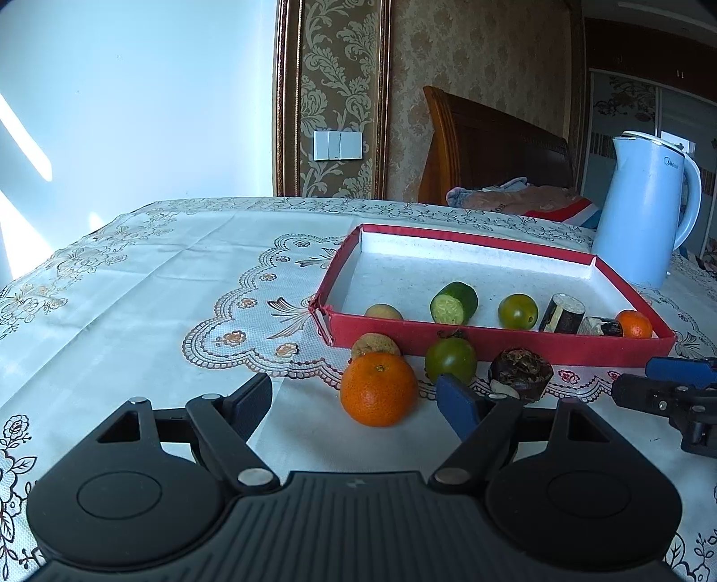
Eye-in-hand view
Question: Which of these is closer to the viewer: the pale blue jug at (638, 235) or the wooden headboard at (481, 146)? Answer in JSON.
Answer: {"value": "pale blue jug"}

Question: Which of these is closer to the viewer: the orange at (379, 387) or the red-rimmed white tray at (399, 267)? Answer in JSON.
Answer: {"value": "orange"}

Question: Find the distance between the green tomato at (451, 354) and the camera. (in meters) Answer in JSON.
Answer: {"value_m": 0.195}

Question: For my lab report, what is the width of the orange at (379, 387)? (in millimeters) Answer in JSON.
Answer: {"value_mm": 42}

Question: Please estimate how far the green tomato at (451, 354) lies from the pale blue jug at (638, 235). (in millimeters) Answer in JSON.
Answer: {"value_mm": 425}

